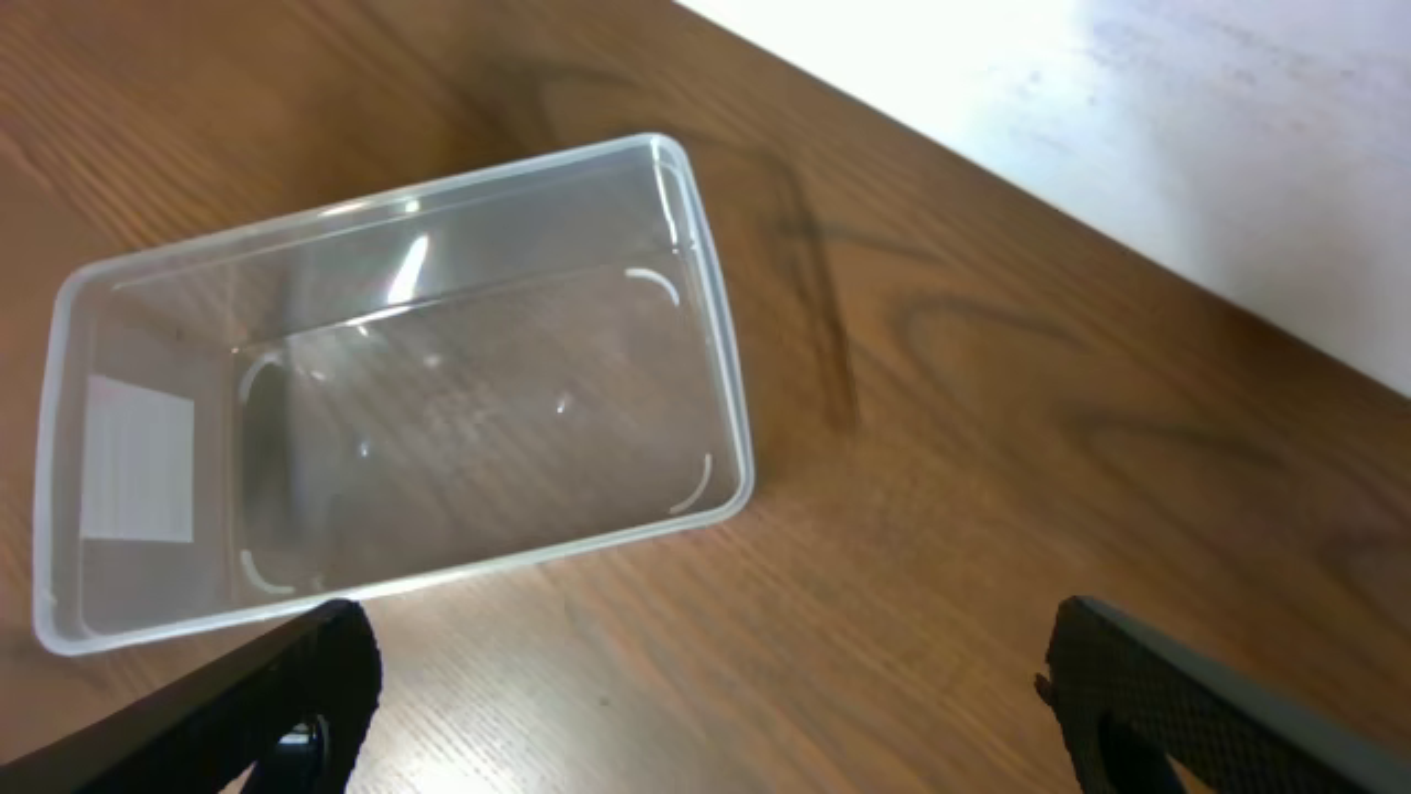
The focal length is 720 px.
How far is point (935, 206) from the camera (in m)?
0.42
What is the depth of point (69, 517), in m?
0.32
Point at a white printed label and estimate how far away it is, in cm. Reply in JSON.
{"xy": [139, 431], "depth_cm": 36.3}
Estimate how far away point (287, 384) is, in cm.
43.1
